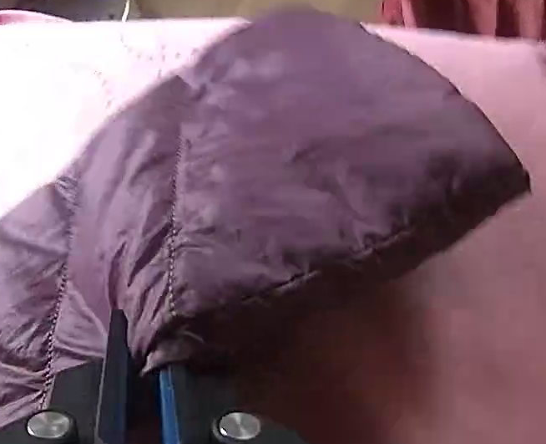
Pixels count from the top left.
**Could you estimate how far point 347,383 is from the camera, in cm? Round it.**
16 centimeters.

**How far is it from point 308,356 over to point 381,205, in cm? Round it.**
7 centimeters.

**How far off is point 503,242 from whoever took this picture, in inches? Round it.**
7 inches.

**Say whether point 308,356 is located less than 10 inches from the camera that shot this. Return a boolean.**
True

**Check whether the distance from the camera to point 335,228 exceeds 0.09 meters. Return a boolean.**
True

